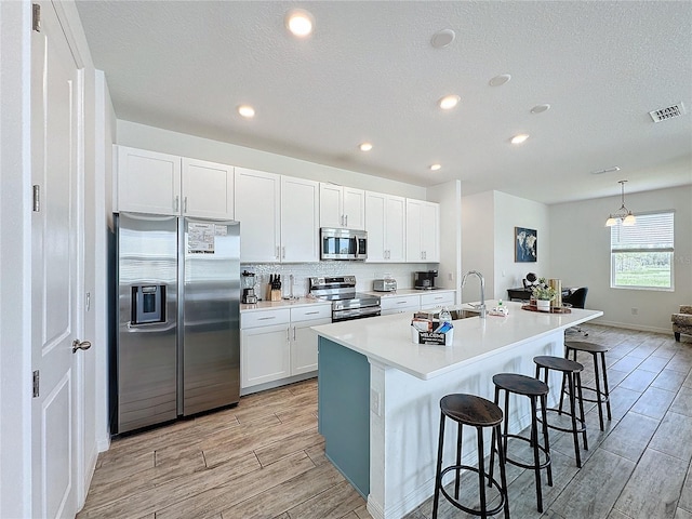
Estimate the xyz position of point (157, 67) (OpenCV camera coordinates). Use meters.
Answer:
(-1.35, -1.37, 2.11)

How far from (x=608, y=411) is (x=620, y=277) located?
16.8ft

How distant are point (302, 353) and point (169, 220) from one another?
6.22 feet

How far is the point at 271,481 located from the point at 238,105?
114 inches

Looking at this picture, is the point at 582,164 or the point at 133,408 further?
the point at 582,164

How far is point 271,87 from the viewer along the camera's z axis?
232 cm

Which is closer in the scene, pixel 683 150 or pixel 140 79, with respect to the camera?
pixel 140 79

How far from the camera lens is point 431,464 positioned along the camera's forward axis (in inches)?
69.9

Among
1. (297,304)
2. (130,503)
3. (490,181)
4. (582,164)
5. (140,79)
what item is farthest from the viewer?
(490,181)

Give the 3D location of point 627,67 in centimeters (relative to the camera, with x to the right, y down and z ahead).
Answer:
(195, -133, 204)

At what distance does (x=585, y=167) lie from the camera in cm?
425

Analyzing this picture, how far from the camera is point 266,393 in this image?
3127 mm

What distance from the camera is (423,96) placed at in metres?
2.43

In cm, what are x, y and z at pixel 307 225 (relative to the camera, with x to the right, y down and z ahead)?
(-48, -43, 369)

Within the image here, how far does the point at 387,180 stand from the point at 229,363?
3.64 metres

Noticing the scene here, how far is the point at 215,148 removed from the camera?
134 inches

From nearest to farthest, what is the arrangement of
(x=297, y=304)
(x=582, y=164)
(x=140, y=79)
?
(x=140, y=79)
(x=297, y=304)
(x=582, y=164)

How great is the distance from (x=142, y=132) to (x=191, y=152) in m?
0.47

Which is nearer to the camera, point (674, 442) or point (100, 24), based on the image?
point (100, 24)

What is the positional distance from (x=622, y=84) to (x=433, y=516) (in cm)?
321

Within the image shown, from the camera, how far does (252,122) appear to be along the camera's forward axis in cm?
293

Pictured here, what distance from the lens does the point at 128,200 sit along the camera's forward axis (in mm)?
2566

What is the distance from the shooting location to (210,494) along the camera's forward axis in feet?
5.75
